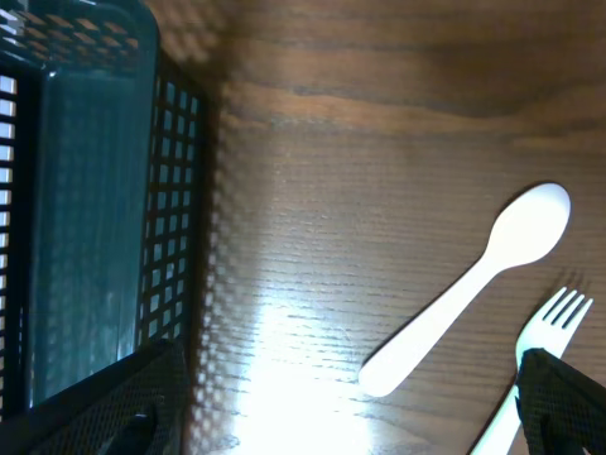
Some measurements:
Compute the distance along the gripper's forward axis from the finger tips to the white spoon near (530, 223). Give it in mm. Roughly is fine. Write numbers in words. One hundred thirty-six millimetres
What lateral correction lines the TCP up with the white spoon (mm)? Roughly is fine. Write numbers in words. One hundred millimetres to the right
